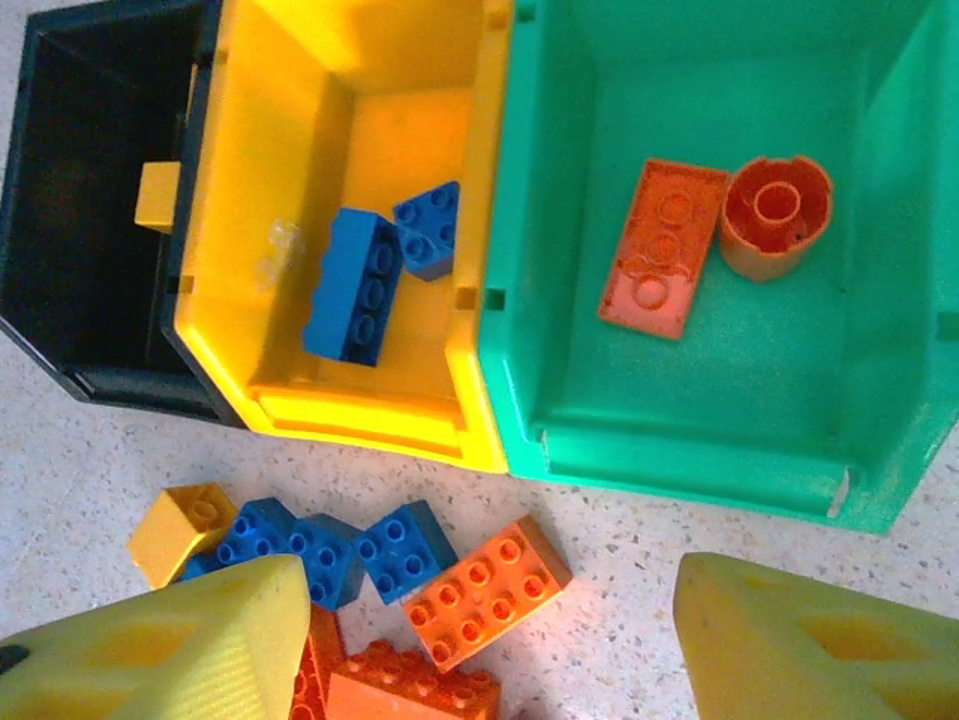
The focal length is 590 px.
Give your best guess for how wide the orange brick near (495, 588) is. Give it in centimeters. Around 3.1cm.
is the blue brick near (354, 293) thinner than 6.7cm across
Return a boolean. True
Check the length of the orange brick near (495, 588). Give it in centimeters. Around 6.6cm.
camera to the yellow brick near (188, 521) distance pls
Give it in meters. Around 0.273m.
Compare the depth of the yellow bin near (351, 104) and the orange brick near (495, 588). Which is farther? The yellow bin.
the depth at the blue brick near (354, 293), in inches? Around 9.6in.
